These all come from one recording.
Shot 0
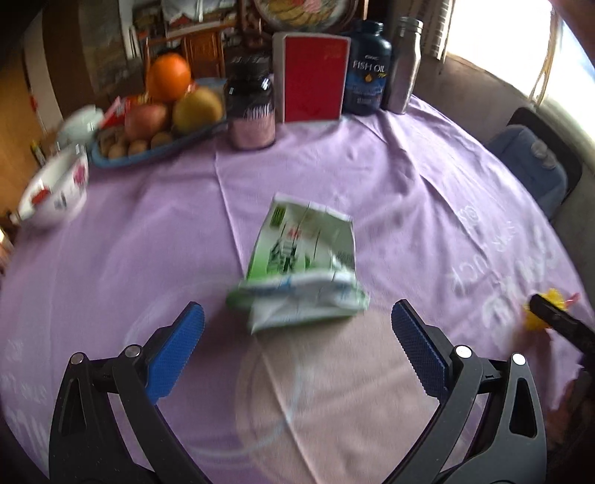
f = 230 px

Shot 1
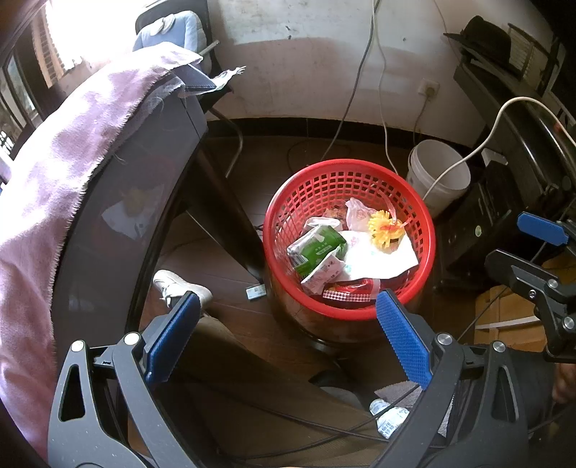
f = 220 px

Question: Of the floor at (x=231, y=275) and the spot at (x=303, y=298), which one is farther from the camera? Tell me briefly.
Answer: I think the floor at (x=231, y=275).

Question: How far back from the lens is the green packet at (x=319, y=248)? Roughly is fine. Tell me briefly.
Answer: Its depth is about 12in.

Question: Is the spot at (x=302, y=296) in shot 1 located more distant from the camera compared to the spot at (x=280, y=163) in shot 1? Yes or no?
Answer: no

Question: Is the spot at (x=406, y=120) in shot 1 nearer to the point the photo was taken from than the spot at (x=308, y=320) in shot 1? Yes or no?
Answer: no

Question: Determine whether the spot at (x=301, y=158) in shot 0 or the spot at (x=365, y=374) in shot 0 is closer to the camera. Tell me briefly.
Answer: The spot at (x=365, y=374) in shot 0 is nearer the lens.

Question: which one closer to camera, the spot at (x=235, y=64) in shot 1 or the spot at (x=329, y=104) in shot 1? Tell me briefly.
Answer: The spot at (x=235, y=64) in shot 1 is nearer.

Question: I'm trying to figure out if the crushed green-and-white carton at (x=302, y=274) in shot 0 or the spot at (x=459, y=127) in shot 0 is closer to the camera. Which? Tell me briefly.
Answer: The crushed green-and-white carton at (x=302, y=274) in shot 0 sits closer.

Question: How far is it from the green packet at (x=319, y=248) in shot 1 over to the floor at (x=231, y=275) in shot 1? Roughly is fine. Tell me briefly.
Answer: Looks like 24in.

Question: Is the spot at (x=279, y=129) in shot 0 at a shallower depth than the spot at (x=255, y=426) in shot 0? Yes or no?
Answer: no

